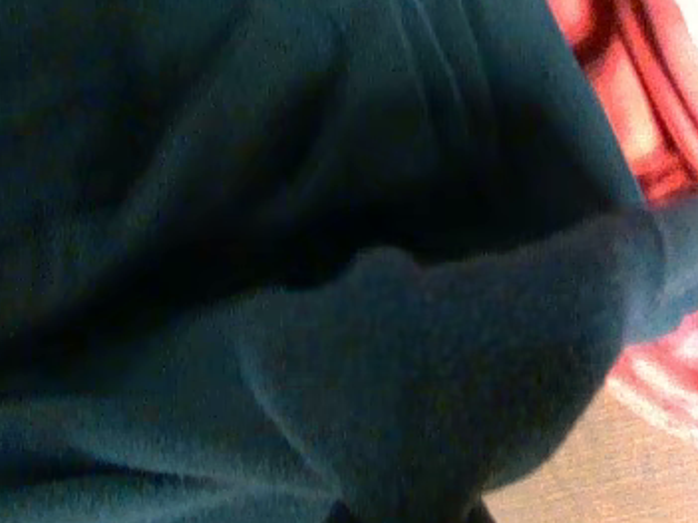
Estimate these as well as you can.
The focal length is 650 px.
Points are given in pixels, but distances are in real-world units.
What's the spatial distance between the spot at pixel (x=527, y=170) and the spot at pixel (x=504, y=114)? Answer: 0.017 metres
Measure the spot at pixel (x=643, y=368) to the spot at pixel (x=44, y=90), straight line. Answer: 0.216 metres
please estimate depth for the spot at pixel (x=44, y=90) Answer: 0.229 metres
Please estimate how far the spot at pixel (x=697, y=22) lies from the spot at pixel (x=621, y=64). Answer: 0.020 metres
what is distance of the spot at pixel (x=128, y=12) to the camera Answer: 0.215 metres
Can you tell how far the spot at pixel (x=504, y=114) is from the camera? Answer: 0.173 metres
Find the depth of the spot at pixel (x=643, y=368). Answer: 0.185 metres
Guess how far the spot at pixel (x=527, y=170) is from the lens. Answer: 0.173 metres
